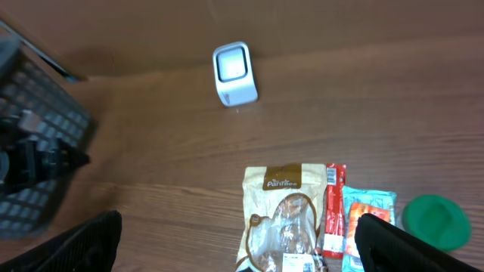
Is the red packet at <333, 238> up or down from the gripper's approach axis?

down

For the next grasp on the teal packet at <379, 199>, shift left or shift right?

right

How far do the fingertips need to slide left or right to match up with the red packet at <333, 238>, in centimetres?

right: 14.6 centimetres

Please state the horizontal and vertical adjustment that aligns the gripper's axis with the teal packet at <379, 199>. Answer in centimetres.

right: 20.7 centimetres, down: 16.8 centimetres

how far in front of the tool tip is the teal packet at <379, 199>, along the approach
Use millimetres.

around 222 millimetres

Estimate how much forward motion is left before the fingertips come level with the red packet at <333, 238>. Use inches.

around 8.3 inches

